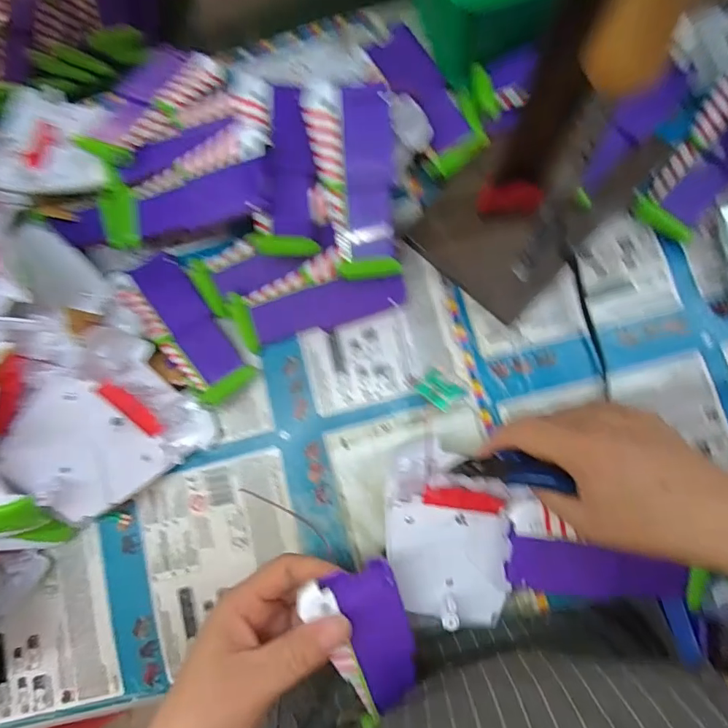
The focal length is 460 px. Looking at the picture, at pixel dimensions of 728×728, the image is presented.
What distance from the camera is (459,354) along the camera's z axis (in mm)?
317

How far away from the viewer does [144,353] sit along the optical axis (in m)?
0.310

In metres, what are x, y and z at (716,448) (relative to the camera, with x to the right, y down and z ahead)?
(0.224, 0.054, 0.292)

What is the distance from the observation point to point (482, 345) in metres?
0.316

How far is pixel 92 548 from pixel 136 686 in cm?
9.7

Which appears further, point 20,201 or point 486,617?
point 20,201

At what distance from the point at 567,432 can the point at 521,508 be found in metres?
0.058

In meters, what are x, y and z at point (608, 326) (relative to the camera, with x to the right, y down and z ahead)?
(0.165, -0.025, 0.312)

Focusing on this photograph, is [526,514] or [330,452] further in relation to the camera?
[330,452]

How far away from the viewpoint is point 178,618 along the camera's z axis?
314 millimetres

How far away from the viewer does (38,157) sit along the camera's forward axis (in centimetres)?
32.7

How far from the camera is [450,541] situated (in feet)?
0.940

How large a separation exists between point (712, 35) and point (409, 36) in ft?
0.680

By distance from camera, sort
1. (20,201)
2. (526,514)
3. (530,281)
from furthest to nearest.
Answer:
(20,201), (530,281), (526,514)

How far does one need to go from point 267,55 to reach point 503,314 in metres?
0.276

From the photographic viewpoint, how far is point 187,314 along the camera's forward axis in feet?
1.093

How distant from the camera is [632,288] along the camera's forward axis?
31.1cm

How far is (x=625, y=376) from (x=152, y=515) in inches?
13.33

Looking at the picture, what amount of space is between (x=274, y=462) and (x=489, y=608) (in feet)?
0.549

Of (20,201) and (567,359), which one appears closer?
(567,359)

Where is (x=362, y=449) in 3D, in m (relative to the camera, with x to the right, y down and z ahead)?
(-0.001, 0.059, 0.318)

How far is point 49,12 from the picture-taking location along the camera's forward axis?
1.185 ft

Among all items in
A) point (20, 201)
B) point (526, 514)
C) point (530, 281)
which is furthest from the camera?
point (20, 201)
